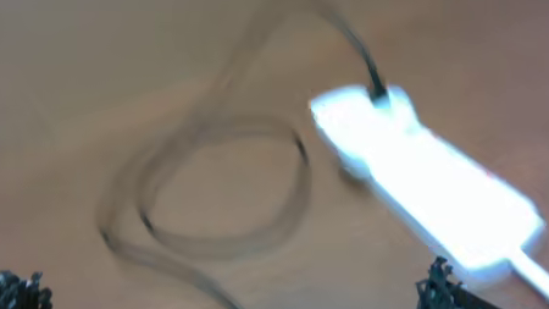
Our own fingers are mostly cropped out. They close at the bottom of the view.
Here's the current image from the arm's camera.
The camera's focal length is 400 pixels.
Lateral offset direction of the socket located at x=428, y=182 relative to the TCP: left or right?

Right!

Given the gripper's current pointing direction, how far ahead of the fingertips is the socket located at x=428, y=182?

178 mm forward.

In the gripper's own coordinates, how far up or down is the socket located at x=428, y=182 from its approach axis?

67 mm down.

